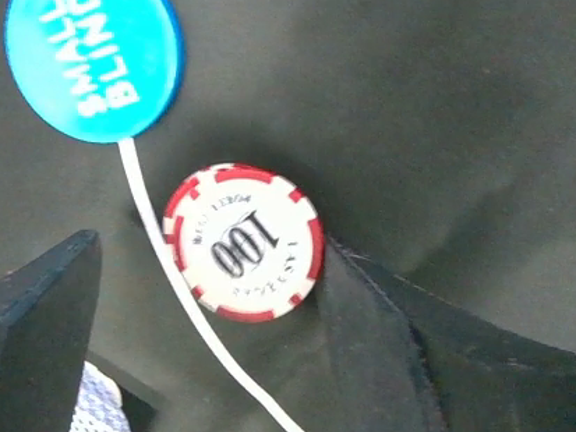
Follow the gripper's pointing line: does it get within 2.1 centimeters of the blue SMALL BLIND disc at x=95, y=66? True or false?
false

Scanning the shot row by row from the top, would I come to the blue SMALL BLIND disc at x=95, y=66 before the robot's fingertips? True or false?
true

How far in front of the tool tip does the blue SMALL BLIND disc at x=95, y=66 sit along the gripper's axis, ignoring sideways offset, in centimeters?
3.4 centimeters

